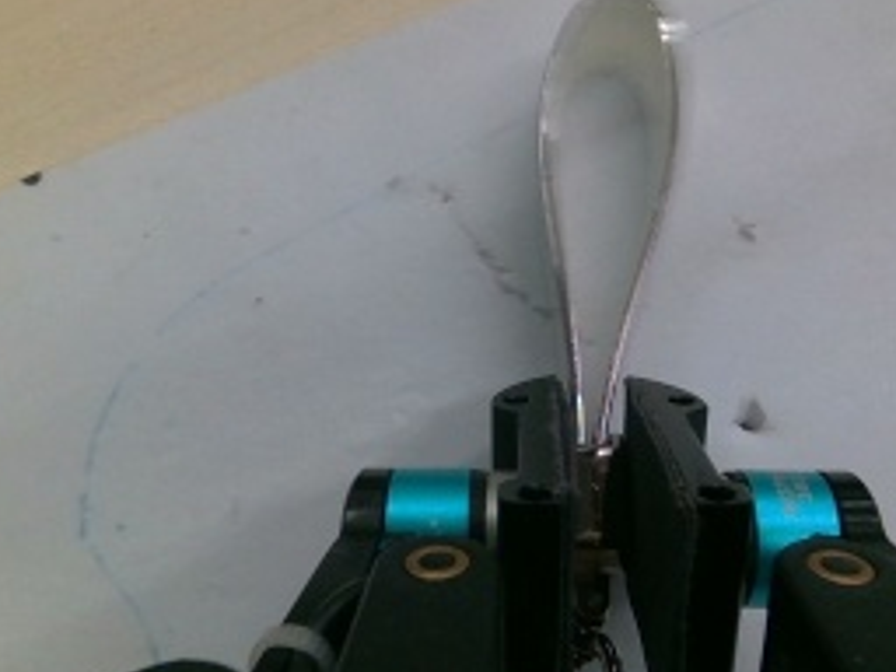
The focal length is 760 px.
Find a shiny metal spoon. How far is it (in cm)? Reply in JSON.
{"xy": [610, 148], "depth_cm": 11.8}
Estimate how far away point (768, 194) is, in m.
0.13
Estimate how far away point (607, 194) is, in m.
0.12
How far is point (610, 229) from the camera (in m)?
0.12
